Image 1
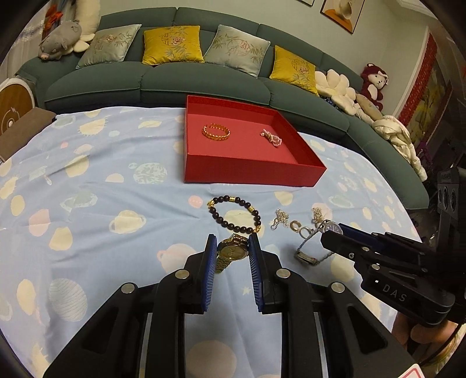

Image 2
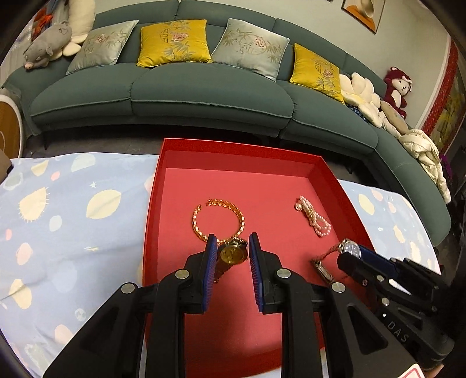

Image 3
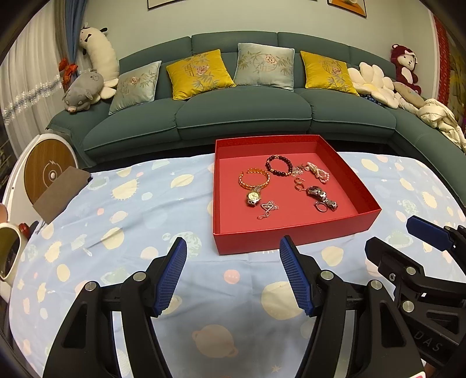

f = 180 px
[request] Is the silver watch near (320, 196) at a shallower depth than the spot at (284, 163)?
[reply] Yes
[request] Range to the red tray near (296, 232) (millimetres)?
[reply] Around 203 millimetres
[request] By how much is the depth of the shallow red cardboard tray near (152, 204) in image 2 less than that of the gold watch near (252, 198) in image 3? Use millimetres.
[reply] 141 millimetres
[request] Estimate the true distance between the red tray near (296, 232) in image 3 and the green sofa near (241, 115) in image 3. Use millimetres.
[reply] Around 738 millimetres
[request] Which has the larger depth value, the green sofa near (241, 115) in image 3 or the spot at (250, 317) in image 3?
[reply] The green sofa near (241, 115) in image 3
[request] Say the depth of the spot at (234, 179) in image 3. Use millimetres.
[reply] Around 343 millimetres
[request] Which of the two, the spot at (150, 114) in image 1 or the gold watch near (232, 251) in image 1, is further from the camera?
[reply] The spot at (150, 114) in image 1
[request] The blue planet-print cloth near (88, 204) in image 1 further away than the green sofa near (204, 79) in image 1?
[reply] No
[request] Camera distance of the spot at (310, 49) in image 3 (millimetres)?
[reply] Around 1014 millimetres
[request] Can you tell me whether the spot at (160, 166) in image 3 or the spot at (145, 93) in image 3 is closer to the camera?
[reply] The spot at (160, 166) in image 3
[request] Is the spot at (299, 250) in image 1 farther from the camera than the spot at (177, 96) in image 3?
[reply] No
